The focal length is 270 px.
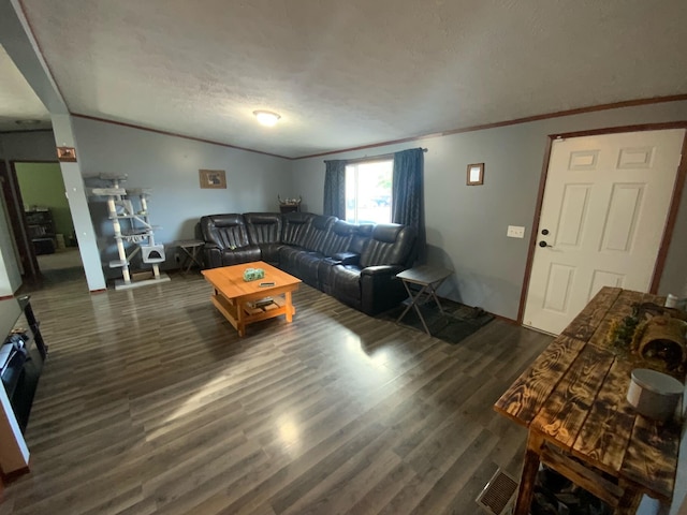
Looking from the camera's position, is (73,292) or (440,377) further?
(73,292)

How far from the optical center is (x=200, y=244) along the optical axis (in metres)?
4.73

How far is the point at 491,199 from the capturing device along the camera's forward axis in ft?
9.82

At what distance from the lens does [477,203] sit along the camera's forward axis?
3123 millimetres

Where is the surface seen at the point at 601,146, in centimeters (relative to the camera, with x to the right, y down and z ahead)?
(215, -92, 228)

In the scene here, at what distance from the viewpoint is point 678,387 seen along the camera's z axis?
0.82 meters

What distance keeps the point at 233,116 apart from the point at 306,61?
1.91 meters

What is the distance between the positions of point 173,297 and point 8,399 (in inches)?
93.1

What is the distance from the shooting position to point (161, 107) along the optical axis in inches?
133

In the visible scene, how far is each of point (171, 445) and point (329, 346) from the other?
1.32m

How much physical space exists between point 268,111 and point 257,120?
0.56m

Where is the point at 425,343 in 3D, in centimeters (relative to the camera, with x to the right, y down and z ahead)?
(77, 81, 257)

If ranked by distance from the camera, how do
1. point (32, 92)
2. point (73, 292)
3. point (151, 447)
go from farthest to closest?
point (73, 292)
point (32, 92)
point (151, 447)

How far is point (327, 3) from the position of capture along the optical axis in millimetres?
1406

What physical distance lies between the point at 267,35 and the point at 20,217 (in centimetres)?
584

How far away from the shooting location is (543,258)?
2.71 meters

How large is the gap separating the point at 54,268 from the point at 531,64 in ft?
24.9

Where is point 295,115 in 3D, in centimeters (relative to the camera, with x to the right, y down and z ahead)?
(-55, -164, 317)

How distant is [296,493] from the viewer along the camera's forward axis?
1.31 m

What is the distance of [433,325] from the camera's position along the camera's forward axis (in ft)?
9.54

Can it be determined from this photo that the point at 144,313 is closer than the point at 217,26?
No

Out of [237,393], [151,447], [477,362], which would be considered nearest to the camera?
[151,447]

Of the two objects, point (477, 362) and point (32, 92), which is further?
point (32, 92)
